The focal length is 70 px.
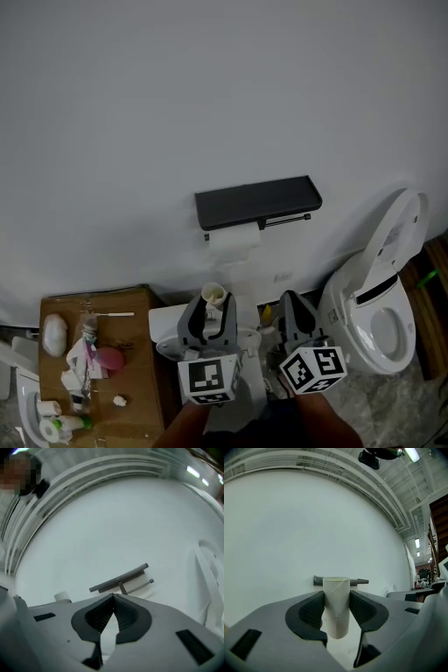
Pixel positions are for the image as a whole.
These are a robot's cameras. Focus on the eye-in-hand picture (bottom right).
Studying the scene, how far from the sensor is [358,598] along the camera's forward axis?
67 millimetres

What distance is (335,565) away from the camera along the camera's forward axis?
1.229 feet

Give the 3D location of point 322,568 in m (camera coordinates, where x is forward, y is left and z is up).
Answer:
(0.338, 0.070, -0.042)

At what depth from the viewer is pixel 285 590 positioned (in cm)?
23.8

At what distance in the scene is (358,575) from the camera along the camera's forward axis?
0.436 meters

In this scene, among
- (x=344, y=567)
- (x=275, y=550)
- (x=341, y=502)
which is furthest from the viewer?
(x=341, y=502)

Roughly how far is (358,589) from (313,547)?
391mm

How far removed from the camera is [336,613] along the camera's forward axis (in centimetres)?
7.5

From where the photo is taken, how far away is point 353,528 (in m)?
0.536

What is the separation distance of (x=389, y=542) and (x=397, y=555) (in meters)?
0.358

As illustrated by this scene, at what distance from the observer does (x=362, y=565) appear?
479 mm

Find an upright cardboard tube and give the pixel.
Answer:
(336, 623)

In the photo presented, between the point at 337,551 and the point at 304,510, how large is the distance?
0.368 metres

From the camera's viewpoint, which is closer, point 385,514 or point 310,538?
point 310,538

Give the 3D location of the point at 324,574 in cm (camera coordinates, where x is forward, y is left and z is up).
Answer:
(33.6, 5.8, -7.4)

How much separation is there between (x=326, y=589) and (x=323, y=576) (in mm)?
256

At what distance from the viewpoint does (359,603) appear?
0.063 m

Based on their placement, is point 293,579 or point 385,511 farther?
point 385,511
